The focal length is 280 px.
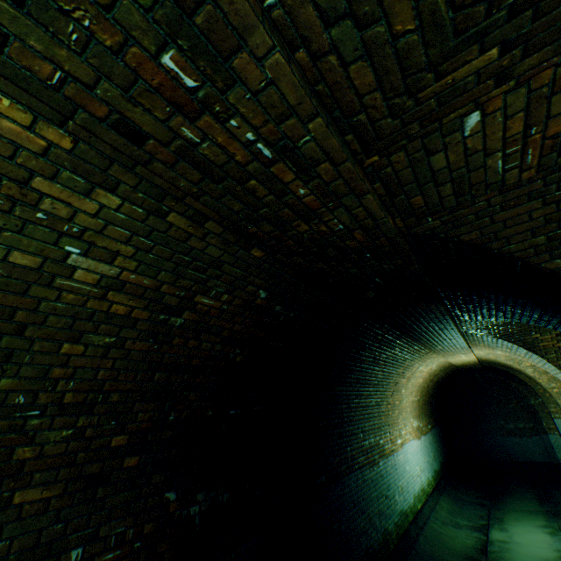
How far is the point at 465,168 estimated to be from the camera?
1.72 meters

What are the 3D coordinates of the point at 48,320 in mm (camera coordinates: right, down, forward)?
(-1501, 258, 1815)

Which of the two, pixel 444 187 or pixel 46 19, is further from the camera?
pixel 444 187

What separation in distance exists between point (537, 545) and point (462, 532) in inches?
64.9

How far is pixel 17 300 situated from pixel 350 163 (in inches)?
81.3

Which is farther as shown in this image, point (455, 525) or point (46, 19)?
point (455, 525)

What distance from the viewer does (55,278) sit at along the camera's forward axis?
1.72 meters

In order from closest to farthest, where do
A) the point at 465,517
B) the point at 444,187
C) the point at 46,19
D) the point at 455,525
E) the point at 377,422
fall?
the point at 46,19 < the point at 444,187 < the point at 377,422 < the point at 455,525 < the point at 465,517

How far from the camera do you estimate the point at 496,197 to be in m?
1.98

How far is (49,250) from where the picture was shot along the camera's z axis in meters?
1.62

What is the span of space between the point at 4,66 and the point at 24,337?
59.9 inches

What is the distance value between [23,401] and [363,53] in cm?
274

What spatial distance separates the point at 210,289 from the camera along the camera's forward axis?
2.43m

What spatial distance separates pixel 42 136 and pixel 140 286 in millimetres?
1062

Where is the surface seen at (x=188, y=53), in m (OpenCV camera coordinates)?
(-0.32, -0.78, 0.96)

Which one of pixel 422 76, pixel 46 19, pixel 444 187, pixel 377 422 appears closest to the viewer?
pixel 46 19

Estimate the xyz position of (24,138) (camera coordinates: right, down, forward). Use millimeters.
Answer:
(-1129, -627, 1235)

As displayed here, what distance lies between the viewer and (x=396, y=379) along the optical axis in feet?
26.9

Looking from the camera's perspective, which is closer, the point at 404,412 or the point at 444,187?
the point at 444,187

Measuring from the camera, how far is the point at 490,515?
9.12 metres

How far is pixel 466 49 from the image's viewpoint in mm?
1026

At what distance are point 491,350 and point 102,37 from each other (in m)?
10.2

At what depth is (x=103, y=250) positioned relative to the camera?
5.80 feet
